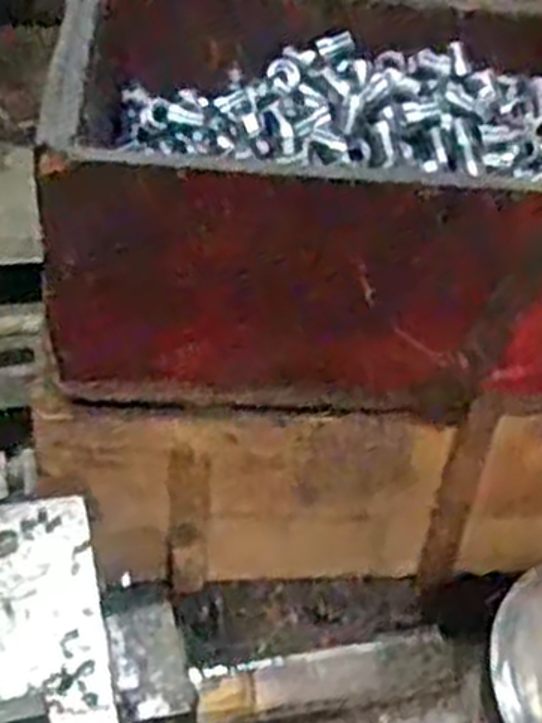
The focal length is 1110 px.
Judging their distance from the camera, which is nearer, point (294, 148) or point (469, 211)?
point (469, 211)

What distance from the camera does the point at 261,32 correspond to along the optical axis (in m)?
0.748

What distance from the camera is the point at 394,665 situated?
56.6cm

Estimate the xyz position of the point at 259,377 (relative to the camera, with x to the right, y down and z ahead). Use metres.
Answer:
(-0.006, 0.010, 0.646)

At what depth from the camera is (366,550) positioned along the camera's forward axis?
744mm

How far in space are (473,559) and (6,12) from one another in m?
0.735

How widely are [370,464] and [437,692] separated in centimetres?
16.1

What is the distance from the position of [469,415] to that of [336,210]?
0.522 feet

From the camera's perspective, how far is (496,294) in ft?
1.971

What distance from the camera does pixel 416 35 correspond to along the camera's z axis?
2.453 feet

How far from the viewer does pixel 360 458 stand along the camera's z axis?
2.243ft

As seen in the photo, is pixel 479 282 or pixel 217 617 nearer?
pixel 479 282

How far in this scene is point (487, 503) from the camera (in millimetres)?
715

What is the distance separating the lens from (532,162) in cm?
67.8

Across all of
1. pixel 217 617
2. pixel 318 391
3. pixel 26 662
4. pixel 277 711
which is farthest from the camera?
pixel 217 617

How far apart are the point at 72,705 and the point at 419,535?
33.3 cm

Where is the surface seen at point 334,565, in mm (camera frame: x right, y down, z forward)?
(44, 139, 752)

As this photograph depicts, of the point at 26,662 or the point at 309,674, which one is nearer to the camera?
the point at 26,662

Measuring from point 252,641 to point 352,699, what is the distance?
0.165 metres

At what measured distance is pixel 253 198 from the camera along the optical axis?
1.907 feet

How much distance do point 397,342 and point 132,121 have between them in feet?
0.770

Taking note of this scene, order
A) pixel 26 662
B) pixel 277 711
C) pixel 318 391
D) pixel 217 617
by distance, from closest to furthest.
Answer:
1. pixel 26 662
2. pixel 277 711
3. pixel 318 391
4. pixel 217 617

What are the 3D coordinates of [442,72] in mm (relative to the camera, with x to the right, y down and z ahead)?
(109, -184, 704)
